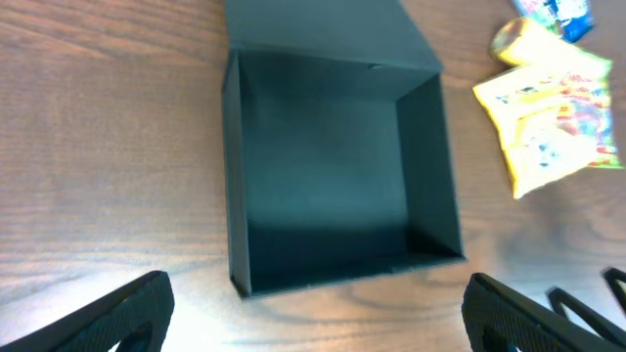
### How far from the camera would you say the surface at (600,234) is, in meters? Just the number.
0.478

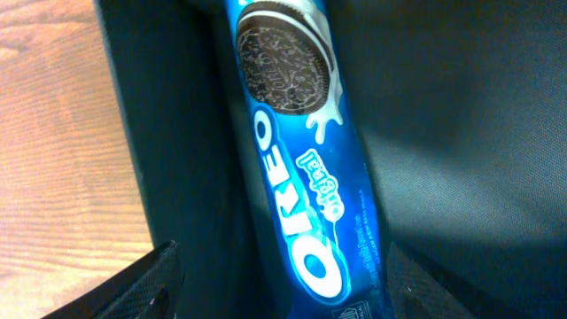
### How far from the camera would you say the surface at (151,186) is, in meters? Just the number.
0.108

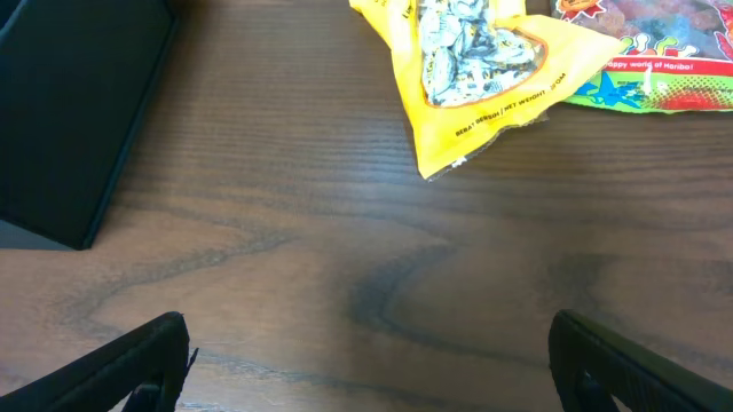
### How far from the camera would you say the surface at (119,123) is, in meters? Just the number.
0.213

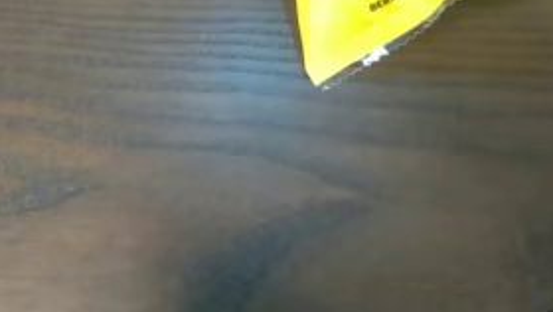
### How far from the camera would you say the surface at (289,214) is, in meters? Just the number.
0.185

